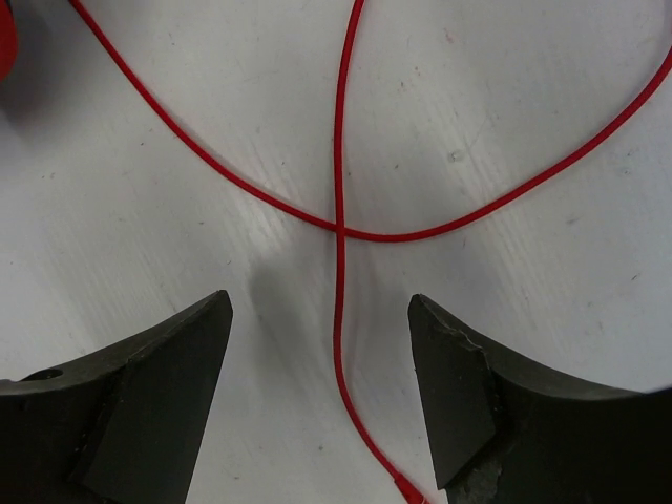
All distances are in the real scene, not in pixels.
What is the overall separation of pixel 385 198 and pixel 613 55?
0.087m

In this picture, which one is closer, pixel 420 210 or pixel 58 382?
pixel 58 382

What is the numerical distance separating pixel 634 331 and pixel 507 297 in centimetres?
4.7

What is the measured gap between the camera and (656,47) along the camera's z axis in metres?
0.131

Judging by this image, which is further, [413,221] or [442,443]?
[413,221]

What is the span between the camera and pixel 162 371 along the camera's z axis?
0.090 meters

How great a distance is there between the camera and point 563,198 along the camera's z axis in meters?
0.144

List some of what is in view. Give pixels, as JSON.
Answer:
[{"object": "cable", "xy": [338, 315]}]

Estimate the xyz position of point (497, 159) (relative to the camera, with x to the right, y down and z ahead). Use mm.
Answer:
(57, -35, 145)

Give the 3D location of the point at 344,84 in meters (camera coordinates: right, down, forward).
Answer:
(0.003, -0.062, 0.147)

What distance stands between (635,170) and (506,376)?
10.7 cm

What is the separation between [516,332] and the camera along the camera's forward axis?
6.12 inches

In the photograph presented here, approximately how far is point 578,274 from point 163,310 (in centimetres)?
16.5

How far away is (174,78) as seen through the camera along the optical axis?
0.509 ft

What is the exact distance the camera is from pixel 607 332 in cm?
15.1

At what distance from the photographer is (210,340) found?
0.127 meters

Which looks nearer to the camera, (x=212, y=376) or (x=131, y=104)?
(x=212, y=376)

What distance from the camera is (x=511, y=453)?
0.067 meters
